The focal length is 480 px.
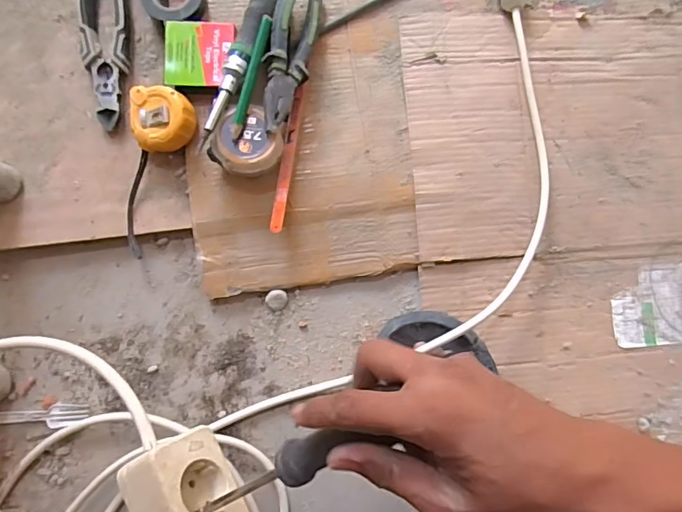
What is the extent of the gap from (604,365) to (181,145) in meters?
0.555

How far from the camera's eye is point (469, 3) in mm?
575

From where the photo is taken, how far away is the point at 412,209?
55.4 centimetres

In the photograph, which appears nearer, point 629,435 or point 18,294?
point 629,435

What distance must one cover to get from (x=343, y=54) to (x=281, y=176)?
6.66 inches

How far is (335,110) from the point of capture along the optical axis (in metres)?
0.558

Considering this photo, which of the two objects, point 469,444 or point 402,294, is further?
point 402,294

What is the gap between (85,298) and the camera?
566 millimetres

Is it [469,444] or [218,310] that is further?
[218,310]

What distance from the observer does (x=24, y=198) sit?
55.0 cm

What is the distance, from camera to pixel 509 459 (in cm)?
22.4

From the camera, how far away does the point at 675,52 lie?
56.7cm

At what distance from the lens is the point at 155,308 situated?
22.26 inches

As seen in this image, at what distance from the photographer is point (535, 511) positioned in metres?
0.222

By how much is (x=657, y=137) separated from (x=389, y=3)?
0.370 metres

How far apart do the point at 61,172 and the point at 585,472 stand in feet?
1.872

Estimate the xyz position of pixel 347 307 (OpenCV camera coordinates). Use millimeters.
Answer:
(10, 60, 571)

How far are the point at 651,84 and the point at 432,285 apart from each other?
372 mm

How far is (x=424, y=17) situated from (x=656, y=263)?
416 millimetres

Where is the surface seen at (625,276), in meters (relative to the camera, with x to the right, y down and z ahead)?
(0.357, 0.025, 0.574)

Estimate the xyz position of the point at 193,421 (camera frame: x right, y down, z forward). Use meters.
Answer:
(-0.160, 0.182, 0.555)
